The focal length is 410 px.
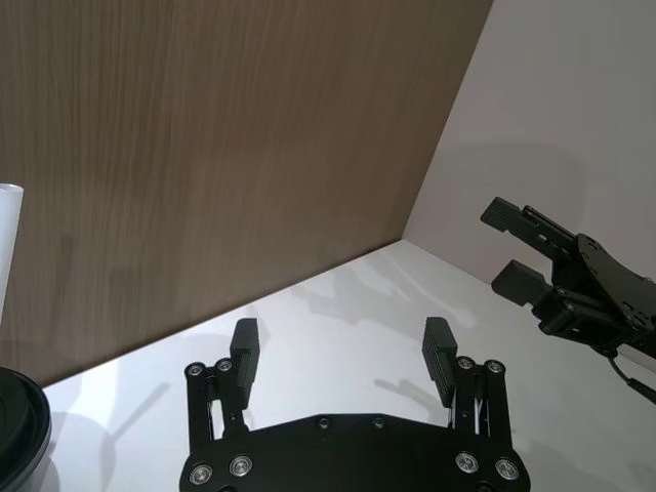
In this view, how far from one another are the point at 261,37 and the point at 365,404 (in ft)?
1.143

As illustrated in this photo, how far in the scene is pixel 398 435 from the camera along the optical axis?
120 millimetres

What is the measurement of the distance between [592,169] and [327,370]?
0.487m

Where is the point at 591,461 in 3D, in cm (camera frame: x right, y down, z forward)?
(28.4, 22.9, 42.8)

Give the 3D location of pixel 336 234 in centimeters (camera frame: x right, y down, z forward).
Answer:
(1.5, -2.1, 60.5)

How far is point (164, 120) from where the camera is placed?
292 mm

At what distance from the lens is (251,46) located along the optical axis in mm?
320

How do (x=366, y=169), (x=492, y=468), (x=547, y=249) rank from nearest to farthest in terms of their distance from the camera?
(x=492, y=468) → (x=547, y=249) → (x=366, y=169)

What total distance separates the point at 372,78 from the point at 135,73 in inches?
11.41

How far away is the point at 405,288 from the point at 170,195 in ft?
1.409

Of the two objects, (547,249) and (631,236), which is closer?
(547,249)

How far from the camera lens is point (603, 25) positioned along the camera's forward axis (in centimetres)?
55.0

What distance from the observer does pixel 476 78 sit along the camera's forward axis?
65.4 cm

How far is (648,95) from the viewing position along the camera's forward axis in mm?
541

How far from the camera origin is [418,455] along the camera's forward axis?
11.4 centimetres

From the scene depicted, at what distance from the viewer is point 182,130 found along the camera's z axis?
30.8 cm

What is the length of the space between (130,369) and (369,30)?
409 mm

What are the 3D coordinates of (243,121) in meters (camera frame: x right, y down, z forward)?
(-0.073, -0.110, 0.351)

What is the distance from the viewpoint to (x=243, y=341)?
0.547 feet

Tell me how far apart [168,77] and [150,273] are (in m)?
0.165

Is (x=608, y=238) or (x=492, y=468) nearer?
(x=492, y=468)

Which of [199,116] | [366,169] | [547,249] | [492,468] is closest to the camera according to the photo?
[492,468]

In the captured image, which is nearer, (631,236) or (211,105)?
(211,105)
